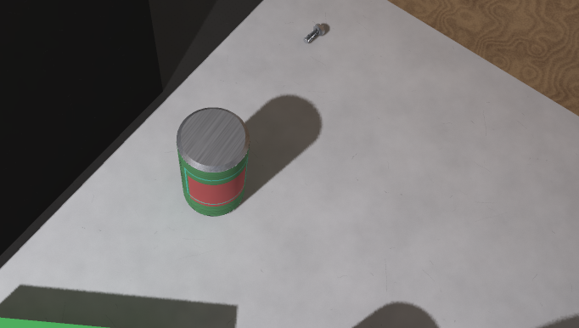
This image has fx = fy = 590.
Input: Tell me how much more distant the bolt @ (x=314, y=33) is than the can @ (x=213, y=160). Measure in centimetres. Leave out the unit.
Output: 20.9
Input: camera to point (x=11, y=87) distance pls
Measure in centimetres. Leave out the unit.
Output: 99.0
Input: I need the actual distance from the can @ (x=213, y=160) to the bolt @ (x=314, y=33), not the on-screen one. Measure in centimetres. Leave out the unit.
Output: 27.9
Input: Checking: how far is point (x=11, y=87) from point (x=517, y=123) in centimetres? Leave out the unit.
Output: 80.0
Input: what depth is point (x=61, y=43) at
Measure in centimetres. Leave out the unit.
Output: 103.8
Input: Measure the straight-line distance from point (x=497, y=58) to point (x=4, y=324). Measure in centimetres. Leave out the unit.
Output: 61.5
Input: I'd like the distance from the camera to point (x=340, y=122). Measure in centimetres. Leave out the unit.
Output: 68.8
